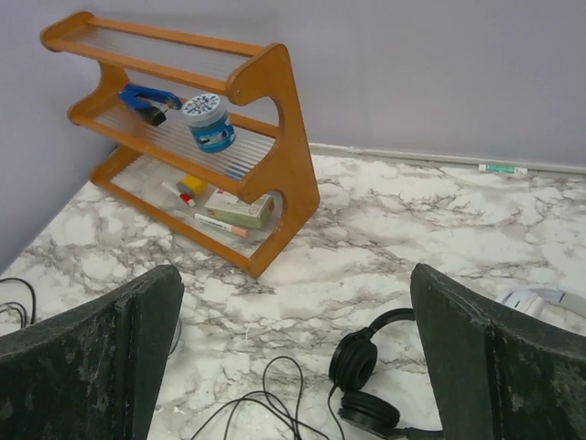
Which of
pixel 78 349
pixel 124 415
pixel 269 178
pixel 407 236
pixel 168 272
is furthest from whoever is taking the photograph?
pixel 407 236

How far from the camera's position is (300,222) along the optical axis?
690 millimetres

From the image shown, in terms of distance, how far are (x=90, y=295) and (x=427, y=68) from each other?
2.256 ft

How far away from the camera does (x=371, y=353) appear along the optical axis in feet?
1.570

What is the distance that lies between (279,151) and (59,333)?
510mm

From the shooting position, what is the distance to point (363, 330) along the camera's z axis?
0.498m

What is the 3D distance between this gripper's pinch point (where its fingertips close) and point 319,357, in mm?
429

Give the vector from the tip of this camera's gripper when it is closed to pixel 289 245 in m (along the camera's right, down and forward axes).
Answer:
(-0.005, 0.023, 0.532)

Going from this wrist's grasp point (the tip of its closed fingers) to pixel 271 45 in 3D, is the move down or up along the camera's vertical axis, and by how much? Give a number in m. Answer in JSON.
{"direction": "up", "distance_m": 0.237}

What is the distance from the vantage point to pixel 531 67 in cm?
57.9

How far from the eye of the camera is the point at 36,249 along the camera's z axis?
0.808m

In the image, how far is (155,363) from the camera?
0.126 metres

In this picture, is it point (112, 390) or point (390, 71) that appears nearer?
point (112, 390)

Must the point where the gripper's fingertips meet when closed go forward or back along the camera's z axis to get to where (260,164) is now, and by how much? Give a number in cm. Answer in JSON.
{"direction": "forward", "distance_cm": 41.1}

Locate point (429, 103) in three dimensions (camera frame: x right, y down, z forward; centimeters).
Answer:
(23.9, -20.3, 68.3)

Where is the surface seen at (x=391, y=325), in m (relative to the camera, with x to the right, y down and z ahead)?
(0.138, 0.148, 0.549)

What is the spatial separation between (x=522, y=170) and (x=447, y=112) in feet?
0.556

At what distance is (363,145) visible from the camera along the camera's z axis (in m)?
0.804

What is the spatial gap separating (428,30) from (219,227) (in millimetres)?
465

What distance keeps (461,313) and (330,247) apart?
0.563 metres

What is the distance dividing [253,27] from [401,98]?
0.288 m

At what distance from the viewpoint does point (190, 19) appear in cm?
72.5

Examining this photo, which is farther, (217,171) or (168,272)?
(217,171)

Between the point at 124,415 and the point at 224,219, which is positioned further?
the point at 224,219

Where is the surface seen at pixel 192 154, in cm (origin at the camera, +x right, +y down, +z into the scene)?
(-16.3, -10.7, 65.8)

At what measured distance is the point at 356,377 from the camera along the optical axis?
18.47 inches

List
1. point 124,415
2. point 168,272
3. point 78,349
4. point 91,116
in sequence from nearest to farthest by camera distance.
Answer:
point 78,349 < point 124,415 < point 168,272 < point 91,116
